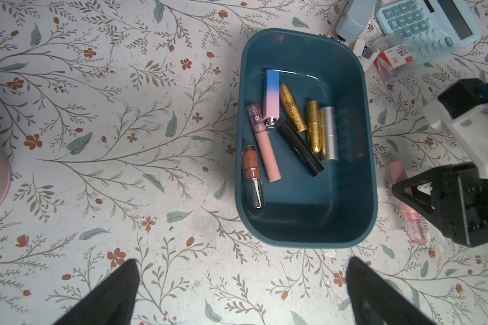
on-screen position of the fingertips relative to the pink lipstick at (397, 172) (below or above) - Below
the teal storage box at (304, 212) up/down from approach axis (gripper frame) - 11.2cm down
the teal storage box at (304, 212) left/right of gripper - Right
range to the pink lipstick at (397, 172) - 30.7cm
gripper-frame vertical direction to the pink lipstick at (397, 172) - Down
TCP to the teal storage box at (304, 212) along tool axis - 15.6cm
